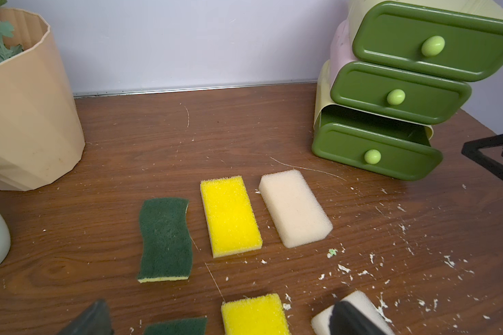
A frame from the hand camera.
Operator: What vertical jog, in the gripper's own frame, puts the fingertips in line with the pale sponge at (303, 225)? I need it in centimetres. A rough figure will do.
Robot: Down by 13 centimetres.
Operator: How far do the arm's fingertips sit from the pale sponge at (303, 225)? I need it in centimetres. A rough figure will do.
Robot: 27 centimetres.
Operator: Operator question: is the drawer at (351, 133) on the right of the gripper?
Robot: Yes.
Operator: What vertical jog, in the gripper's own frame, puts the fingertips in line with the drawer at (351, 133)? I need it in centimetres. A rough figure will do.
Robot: Down by 3 centimetres.
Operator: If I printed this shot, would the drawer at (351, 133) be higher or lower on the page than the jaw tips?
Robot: Higher.
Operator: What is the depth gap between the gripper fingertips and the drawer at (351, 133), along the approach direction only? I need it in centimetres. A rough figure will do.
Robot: 32 centimetres.
